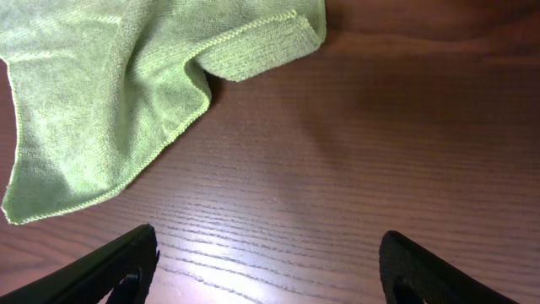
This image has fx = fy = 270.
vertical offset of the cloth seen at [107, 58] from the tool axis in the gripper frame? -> 5.2 centimetres up
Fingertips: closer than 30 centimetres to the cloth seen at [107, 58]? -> yes
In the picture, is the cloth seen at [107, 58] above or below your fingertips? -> above
